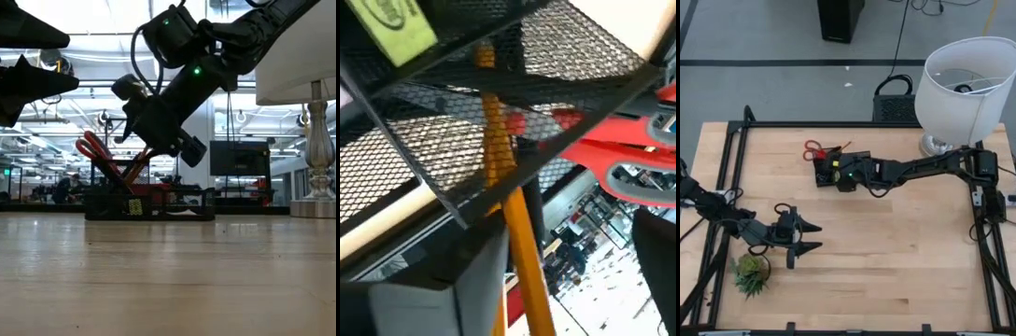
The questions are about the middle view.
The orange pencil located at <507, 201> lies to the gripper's left.
